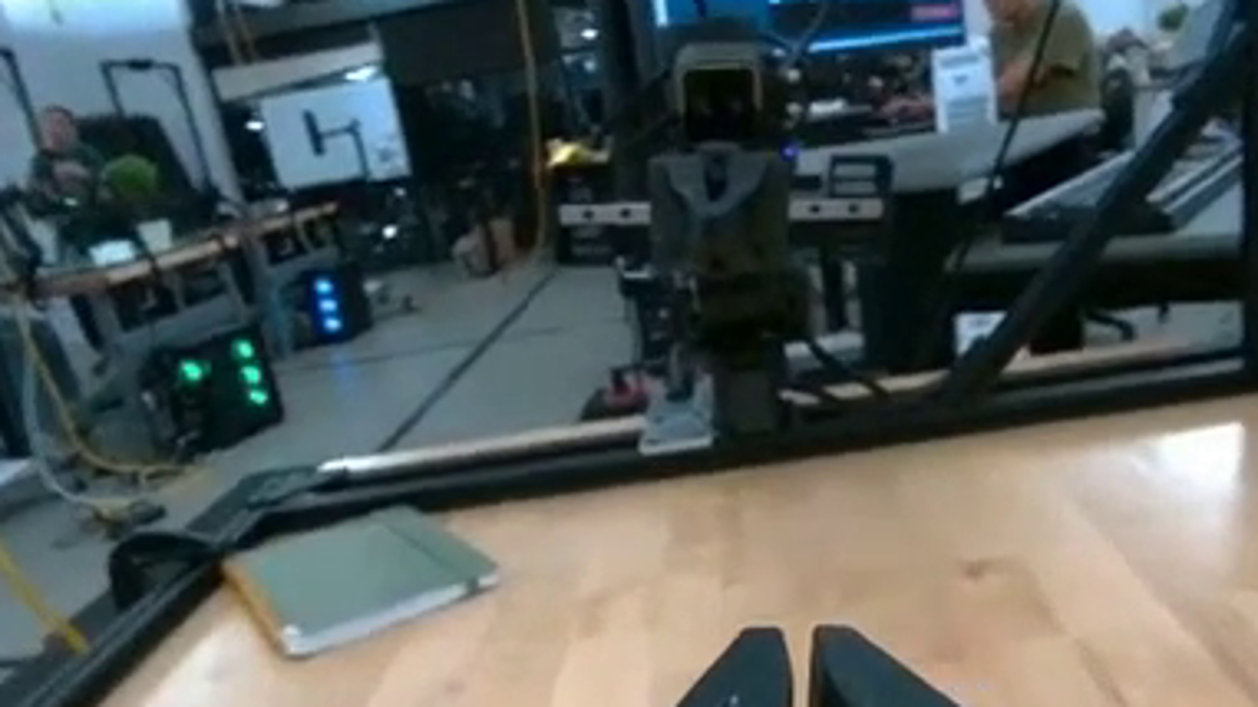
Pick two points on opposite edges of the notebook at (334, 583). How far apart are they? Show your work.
True size ~ 13.1 cm
Opposite edges: (251, 611), (461, 541)
Size in the image = sqrt((461 - 251)**2 + (611 - 541)**2) = 221 px
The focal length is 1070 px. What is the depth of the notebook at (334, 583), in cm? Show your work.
Distance from the camera = focal length * true size / size in the image = 1070 * 13.1 / 221 = 63.4 cm
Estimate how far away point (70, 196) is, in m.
4.593
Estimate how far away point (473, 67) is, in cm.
546.3
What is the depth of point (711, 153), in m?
0.579
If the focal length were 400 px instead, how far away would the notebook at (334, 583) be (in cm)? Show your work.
Distance from the camera = focal length * true size / size in the image = 400 * 13.1 / 221 = 23.7 cm
